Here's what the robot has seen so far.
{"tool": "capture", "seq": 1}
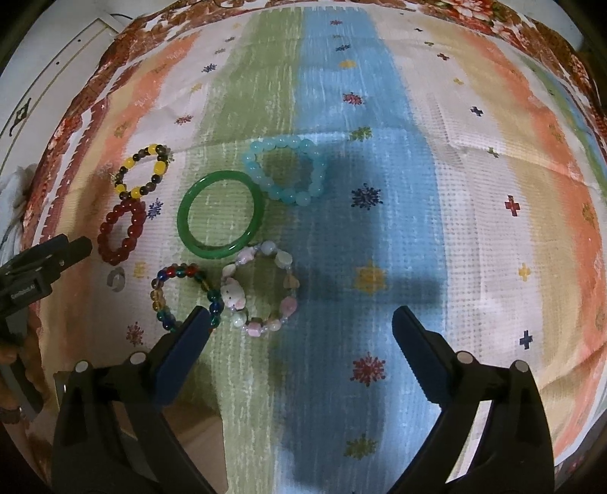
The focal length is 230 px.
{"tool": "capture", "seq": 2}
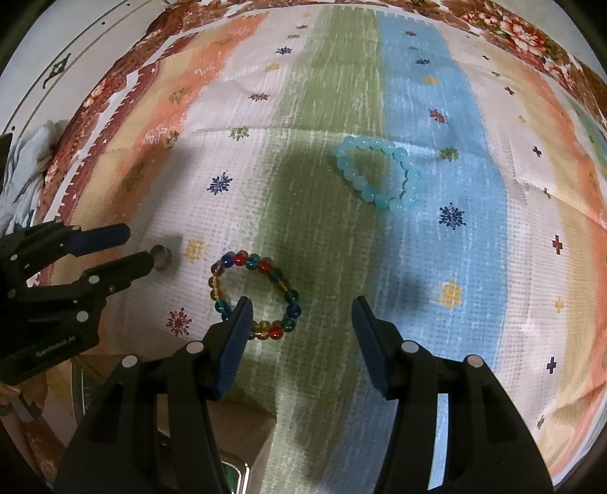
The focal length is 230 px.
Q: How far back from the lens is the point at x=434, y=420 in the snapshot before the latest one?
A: It's 11.0cm away.
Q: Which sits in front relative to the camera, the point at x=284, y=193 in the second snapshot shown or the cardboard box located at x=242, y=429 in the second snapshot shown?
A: Pretty sure it's the cardboard box located at x=242, y=429 in the second snapshot shown.
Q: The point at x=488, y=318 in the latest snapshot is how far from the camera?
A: Roughly 12.7cm from the viewpoint.
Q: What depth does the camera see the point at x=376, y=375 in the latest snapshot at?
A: Looks like 7.6cm.
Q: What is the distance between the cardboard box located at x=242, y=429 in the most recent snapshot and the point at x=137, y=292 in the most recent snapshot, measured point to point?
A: Around 14.6cm.
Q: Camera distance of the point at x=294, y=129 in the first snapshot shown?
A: Approximately 19.2cm.
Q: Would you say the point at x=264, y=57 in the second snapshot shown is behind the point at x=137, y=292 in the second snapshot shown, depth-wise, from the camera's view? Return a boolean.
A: true
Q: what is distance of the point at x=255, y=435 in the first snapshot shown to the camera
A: 12.7cm, roughly.
